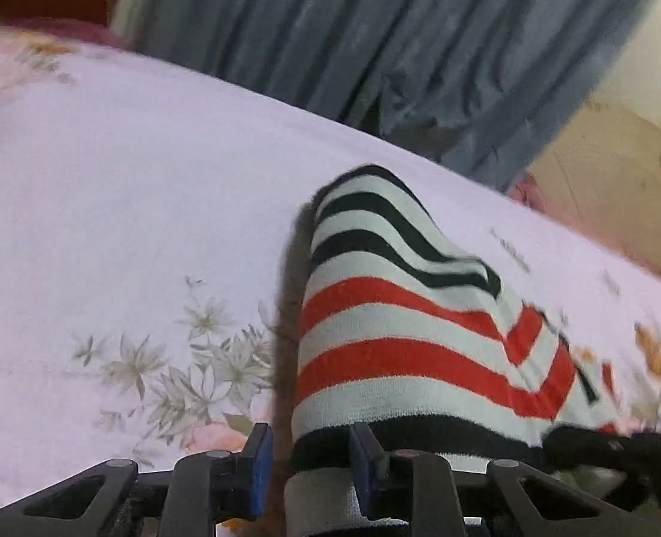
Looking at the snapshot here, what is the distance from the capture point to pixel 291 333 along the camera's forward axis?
9.07 inches

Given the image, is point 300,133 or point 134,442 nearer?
point 134,442

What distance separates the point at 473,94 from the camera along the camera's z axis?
133.0 cm

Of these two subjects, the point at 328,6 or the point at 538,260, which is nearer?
the point at 538,260

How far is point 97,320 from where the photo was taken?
0.587 feet

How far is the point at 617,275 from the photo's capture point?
587 millimetres

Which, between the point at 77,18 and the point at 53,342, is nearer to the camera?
the point at 53,342

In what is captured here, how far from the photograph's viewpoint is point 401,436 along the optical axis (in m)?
0.144

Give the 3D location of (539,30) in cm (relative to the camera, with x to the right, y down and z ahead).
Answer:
(66.9, -78.8, 120.1)

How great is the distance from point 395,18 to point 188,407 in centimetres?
144.6

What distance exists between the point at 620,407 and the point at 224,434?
0.357 meters

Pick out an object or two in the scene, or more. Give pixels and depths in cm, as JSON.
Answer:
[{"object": "small knit garment", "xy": [402, 332], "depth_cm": 18.6}, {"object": "pink floral bedsheet", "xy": [40, 224], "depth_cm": 20.0}]

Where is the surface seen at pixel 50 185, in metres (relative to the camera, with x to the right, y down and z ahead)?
(-0.162, -0.054, 0.226)

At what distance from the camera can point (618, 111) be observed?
4.940 ft

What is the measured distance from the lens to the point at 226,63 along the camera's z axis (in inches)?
53.07

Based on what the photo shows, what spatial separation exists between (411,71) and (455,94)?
15.9cm

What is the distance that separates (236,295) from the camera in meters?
0.230

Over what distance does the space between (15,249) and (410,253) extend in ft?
0.672
